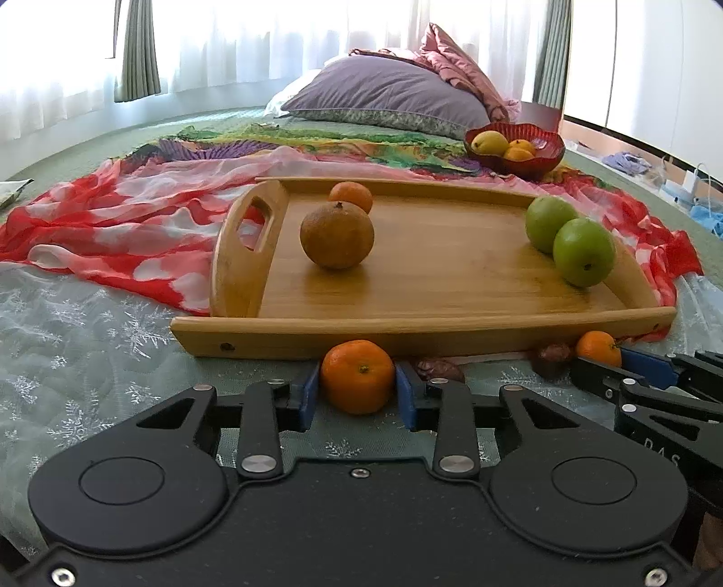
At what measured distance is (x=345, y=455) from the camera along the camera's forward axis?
0.439 ft

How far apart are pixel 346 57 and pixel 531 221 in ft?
3.478

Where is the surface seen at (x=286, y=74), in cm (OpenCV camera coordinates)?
(-36.5, -104.9, 142.3)

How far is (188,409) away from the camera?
0.082m

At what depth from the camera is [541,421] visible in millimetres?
79

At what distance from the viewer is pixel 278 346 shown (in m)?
0.169

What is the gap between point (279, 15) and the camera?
4.042ft

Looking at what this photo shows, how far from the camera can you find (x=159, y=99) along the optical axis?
4.525 feet

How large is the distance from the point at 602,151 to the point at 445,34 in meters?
0.887

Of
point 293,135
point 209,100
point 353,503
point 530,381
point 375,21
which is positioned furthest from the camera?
point 209,100

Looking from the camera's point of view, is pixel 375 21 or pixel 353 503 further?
pixel 375 21

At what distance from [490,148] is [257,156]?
0.432m

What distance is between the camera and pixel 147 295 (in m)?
0.211

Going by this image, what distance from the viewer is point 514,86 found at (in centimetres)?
150.2

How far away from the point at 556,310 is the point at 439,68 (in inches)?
43.17

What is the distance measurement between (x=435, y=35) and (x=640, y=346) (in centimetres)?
129.7

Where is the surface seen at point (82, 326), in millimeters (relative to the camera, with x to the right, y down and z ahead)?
(-196, 30, 178)

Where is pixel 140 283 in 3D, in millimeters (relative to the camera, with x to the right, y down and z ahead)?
(-170, -1, 222)

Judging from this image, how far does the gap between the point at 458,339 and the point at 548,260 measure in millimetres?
174

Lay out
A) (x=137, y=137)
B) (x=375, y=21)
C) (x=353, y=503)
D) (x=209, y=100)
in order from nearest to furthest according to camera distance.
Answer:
(x=353, y=503)
(x=137, y=137)
(x=375, y=21)
(x=209, y=100)

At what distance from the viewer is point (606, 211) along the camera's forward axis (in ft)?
1.523

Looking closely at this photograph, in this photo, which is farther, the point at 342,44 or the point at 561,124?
the point at 561,124

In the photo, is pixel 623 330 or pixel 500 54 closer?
pixel 623 330
